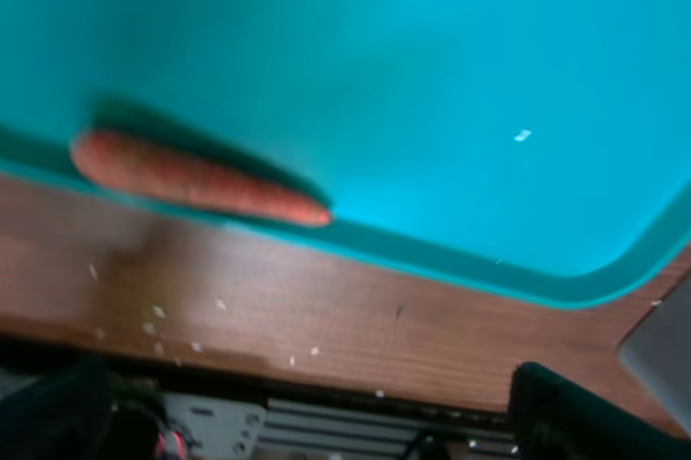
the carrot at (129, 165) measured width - 2 centimetres
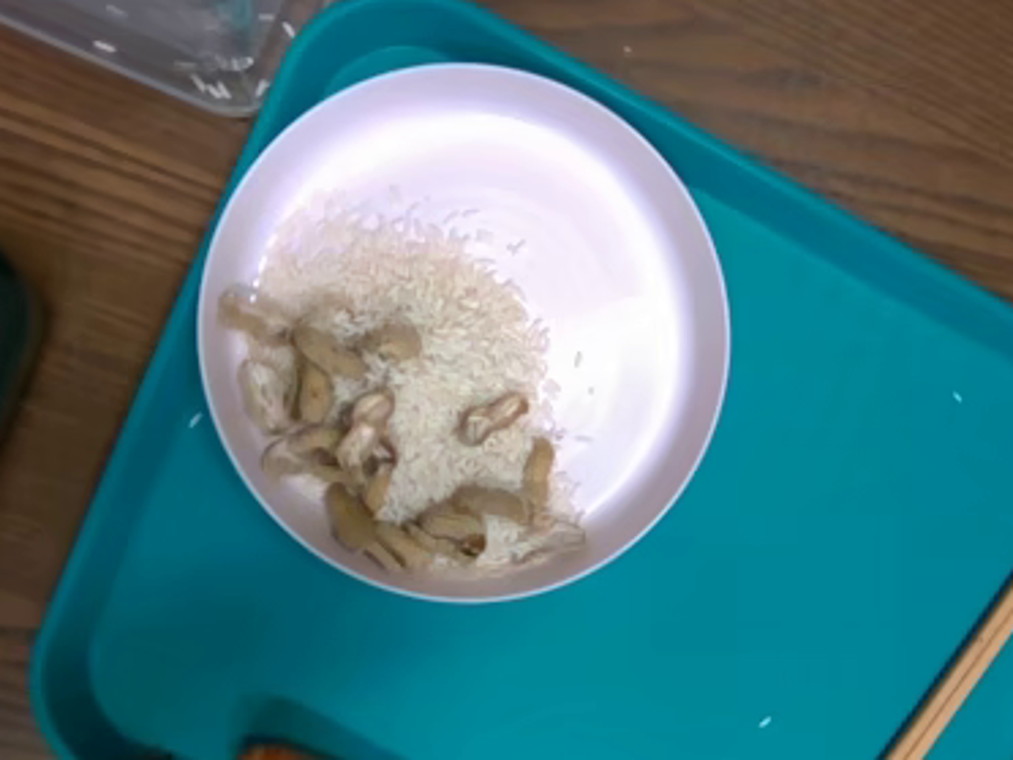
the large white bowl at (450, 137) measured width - 19 centimetres
